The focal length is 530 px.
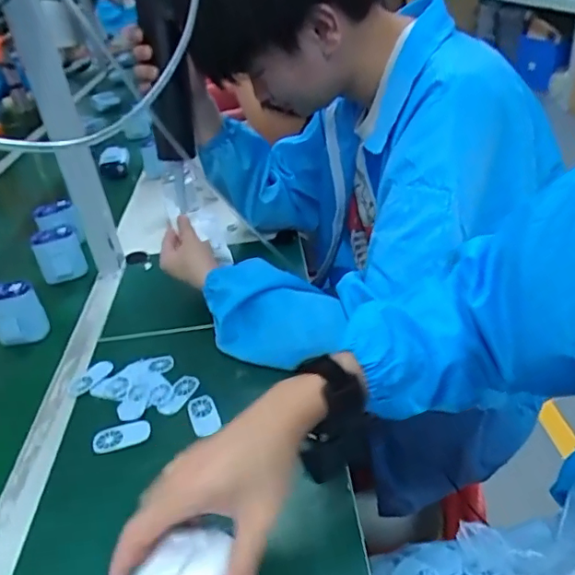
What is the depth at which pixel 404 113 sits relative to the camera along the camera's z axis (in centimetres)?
58.3

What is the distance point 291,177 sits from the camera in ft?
2.939

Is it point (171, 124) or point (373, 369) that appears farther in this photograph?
point (171, 124)

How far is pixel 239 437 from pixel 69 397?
0.333 metres

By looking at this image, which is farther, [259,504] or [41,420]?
[41,420]

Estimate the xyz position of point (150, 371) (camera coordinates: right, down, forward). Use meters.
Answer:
(-0.169, 0.104, 0.652)

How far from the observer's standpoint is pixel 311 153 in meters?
0.865

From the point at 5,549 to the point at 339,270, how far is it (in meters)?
0.737

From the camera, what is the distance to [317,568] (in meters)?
0.508

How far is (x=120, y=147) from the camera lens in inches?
49.97

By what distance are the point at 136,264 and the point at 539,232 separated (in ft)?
2.256

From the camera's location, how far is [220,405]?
58.7cm

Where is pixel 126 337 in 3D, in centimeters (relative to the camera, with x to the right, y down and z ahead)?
(-22.3, 7.0, 73.1)

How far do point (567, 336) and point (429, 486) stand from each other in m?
0.566

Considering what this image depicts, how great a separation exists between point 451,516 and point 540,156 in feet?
2.053

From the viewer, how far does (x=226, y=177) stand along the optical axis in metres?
0.815

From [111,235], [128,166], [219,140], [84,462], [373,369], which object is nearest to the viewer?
[373,369]

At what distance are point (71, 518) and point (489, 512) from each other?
0.609 meters

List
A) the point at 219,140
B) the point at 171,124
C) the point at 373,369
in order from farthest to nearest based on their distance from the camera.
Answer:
the point at 219,140 → the point at 171,124 → the point at 373,369

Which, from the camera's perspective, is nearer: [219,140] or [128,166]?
[219,140]

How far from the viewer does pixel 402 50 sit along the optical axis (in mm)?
624

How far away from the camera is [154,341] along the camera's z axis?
709mm

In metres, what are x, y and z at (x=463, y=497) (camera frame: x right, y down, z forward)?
(0.289, 0.344, 0.864)
